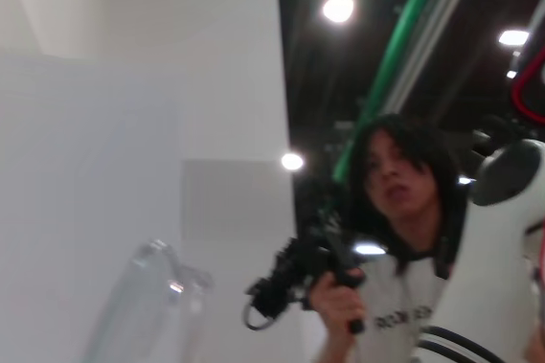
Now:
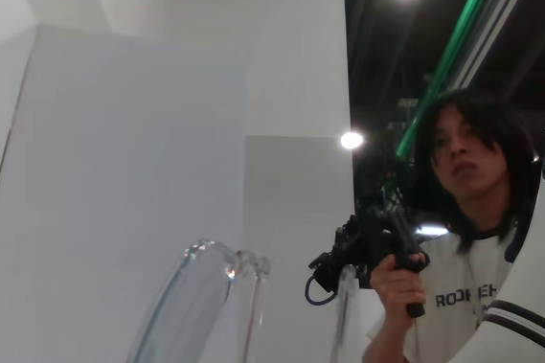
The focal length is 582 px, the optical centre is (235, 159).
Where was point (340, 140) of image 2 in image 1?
[280, 161]
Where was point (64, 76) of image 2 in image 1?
out of view
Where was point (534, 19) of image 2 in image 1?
[459, 46]
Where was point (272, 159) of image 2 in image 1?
[211, 182]
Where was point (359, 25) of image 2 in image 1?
[295, 50]
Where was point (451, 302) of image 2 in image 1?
[390, 324]
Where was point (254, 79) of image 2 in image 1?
[191, 103]
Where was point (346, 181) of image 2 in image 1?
[284, 204]
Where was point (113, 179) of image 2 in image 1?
[39, 208]
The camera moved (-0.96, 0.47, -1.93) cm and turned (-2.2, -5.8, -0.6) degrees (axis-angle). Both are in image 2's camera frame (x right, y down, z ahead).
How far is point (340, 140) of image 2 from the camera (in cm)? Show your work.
Same point in image 1: (280, 161)
Lens distortion: small
With the camera's turn undone = (280, 161) rotated by (2.2, 5.8, 0.6) degrees = (340, 139)
Shift in y = 139 − 140 = -1 px, too small to triangulate
Estimated depth ≈ 217.9 cm
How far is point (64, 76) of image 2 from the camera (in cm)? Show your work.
Same point in image 1: out of view, so can't triangulate
Estimated depth ≈ 103.7 cm
